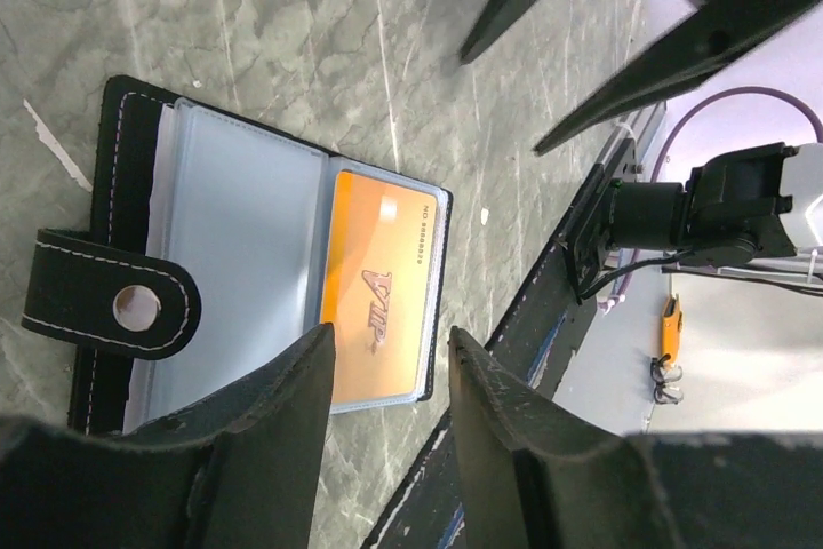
What forward distance along the gripper's axis separates the fingertips from the orange credit card seen at (383, 214)? (Unit: inches) Just the number.
2.4
Where does the orange credit card seen at (383, 214) sit laterally compared with the fingertips? (Unit: inches) Just the number. Count right as positive.
-0.2
